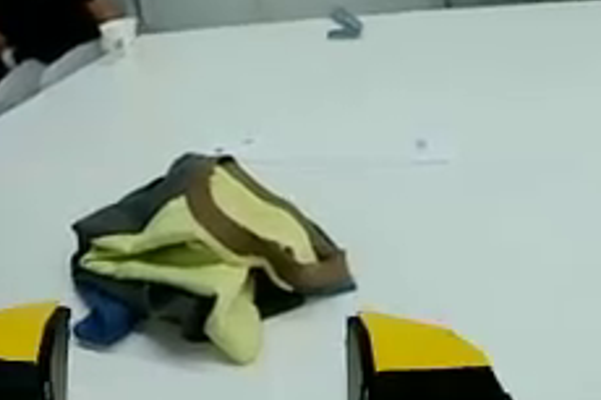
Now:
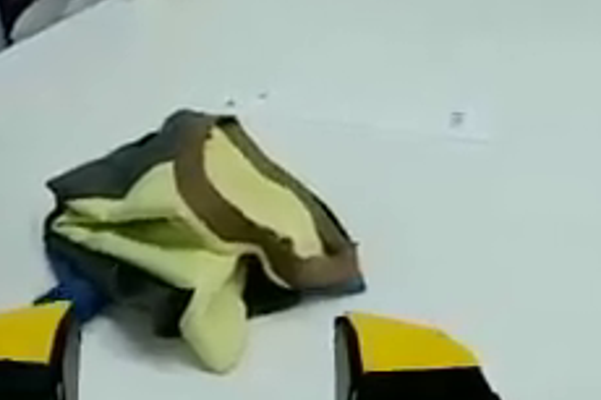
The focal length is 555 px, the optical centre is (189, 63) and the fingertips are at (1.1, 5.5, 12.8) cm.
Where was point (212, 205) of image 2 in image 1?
[224, 226]
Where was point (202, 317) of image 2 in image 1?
[224, 318]
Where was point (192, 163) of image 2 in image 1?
[201, 195]
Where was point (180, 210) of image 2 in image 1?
[198, 233]
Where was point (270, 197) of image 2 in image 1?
[270, 216]
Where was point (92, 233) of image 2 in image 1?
[118, 265]
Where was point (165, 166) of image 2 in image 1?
[178, 200]
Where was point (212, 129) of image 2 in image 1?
[215, 167]
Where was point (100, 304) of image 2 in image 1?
[133, 321]
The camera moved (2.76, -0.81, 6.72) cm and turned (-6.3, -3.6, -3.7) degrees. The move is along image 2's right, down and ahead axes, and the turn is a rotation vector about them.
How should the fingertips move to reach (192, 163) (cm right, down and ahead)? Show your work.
Same point in image 1: (201, 195)
Lens distortion: small
Without the rotation = (201, 195) rotated by (6.3, 3.6, 3.7) degrees = (229, 134)
Parallax in x = 229 - 192 = 37 px
Pixels from centre = 229 - 189 = 40 px
Depth = (focal length × move right - pixels from centre × move ahead) / parallax = (555 × 2.76 - 40 × 6.72) / 37 = (1531.8 - 268.8) / 37 = 1263 / 37 = 34.1 cm
Right of the camera = (x - centre x) × depth / focal length = (192 - 189) × 34.1 / 555 = 0.2 cm
Down from the camera = (y - centre y) × depth / focal length = (163 - 63) × 34.1 / 555 = 6.1 cm
Offset = (right, down, depth) - fingertips = (0.2, 6.1, 34.1) - (1.1, 5.5, 12.8) = (-0.9, 0.6, 21.3) cm
Is that point where the fingertips would close? no
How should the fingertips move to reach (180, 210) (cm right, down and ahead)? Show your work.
Same point in image 1: (198, 233)
Lens distortion: small
Without the rotation = (198, 233) rotated by (6.3, 3.6, 3.7) degrees = (223, 170)
Parallax in x = 223 - 180 = 43 px
Pixels from centre = 223 - 189 = 34 px
Depth = (focal length × move right - pixels from centre × move ahead) / parallax = (555 × 2.76 - 34 × 6.72) / 43 = (1531.8 - 228.48) / 43 = 1303.32 / 43 = 30.3 cm
Right of the camera ≈ -0.5 cm
Down from the camera ≈ 8.2 cm
Offset = (right, down, depth) - fingertips = (-0.5, 8.2, 30.3) - (1.1, 5.5, 12.8) = (-1.6, 2.7, 17.5) cm
Is that point where the fingertips would close? no
